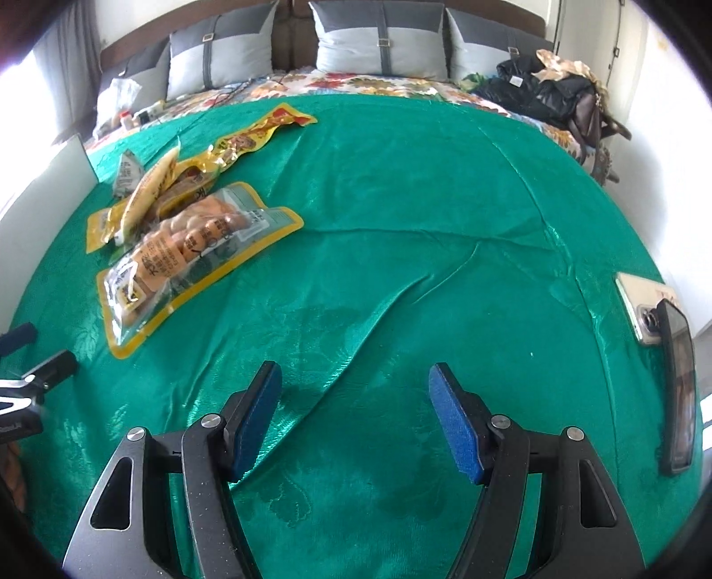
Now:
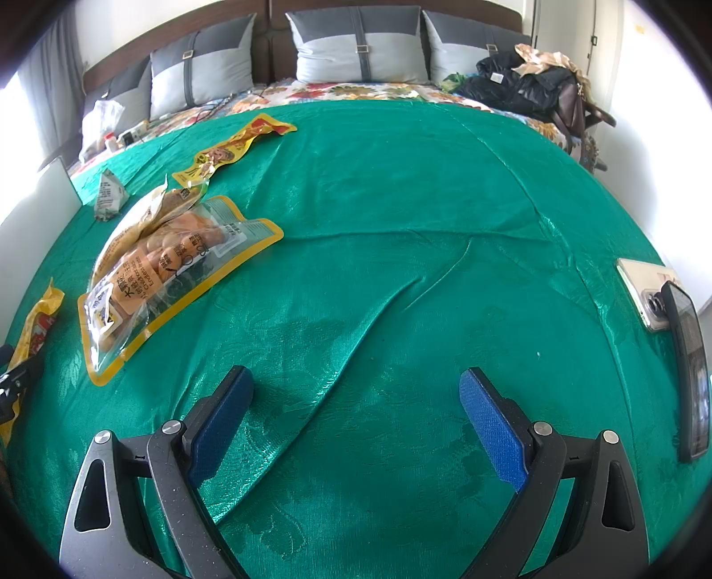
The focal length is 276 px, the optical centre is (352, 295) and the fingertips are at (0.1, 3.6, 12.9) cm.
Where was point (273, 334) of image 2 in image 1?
[292, 318]
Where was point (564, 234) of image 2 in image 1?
[568, 244]
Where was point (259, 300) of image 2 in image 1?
[280, 285]
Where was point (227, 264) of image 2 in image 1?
[249, 249]
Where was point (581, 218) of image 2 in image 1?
[586, 229]
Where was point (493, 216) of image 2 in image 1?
[502, 221]
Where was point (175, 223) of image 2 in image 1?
[199, 207]
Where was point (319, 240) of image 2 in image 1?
[337, 233]
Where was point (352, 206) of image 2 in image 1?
[370, 203]
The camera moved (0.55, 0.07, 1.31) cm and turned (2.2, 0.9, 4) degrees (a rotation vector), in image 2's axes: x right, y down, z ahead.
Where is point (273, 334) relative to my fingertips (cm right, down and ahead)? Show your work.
In image 1: (292, 318)
Lens distortion: too large to triangulate
Depth ~ 13.1 cm
Right of the camera ~ -3.9 cm
Down from the camera ~ 1.9 cm
From the fingertips = (right, down, depth) - fingertips = (-3.9, 1.9, 13.1) - (0.1, 3.6, 12.9) = (-4.0, -1.7, 0.2) cm
Would the fingertips close on that exact spot? maybe
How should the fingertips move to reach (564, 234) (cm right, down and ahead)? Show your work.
In image 1: (568, 244)
Lens distortion: too large to triangulate
Depth ~ 17.7 cm
Right of the camera ~ 18.0 cm
Down from the camera ~ -5.2 cm
From the fingertips = (right, down, depth) - fingertips = (18.0, -5.2, 17.7) - (0.1, 3.6, 12.9) = (17.9, -8.8, 4.8) cm
Would the fingertips close on that exact spot? no
